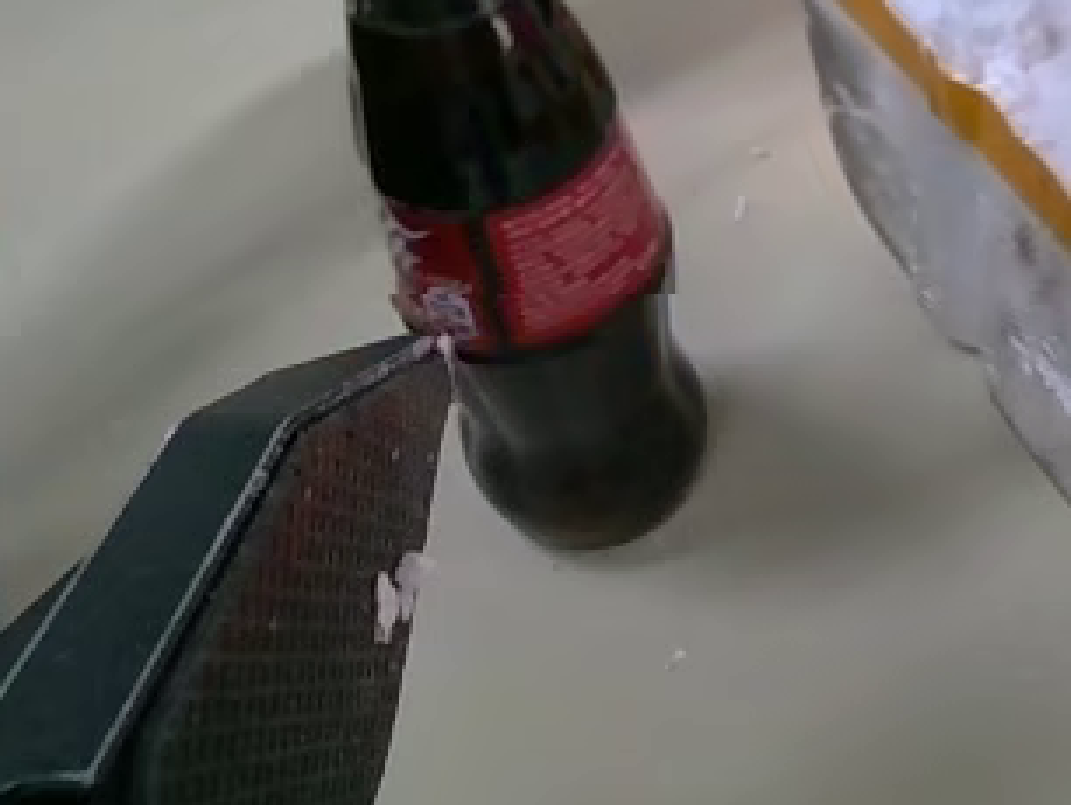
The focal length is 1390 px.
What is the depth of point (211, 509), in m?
0.069
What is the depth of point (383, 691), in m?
0.084
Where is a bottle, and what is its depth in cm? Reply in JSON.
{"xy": [526, 222], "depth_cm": 24.4}
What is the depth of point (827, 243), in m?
0.364
